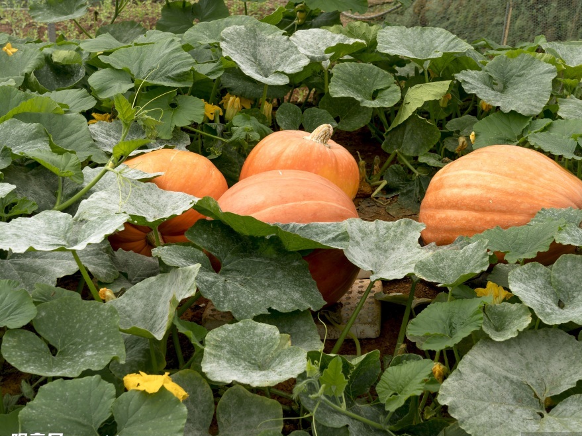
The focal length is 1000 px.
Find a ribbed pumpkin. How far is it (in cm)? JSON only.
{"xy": [499, 195], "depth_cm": 250.0}
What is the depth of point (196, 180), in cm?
256.8
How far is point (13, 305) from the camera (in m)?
1.921
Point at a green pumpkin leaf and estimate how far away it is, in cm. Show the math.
Pixel: (243, 269)
Endpoints: (157, 249), (323, 302)
Size in pixels = √((323 − 157)² + (302 − 249)²) = 174 px
Actual size ≈ 37.5 cm
Distance from the camera = focal length × actual size / size in pixels = 1000 × 37.5 / 174 = 215.5 cm
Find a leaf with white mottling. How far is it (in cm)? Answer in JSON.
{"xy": [567, 289], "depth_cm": 208.1}
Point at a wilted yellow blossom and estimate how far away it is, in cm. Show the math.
Pixel: (153, 384)
Endpoints: (122, 378), (188, 394)
Size in pixels = √((188 − 122)² + (394 − 378)²) = 68 px
Actual size ≈ 12.2 cm
Distance from the camera = focal length × actual size / size in pixels = 1000 × 12.2 / 68 = 179.4 cm
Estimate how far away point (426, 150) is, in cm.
302.0
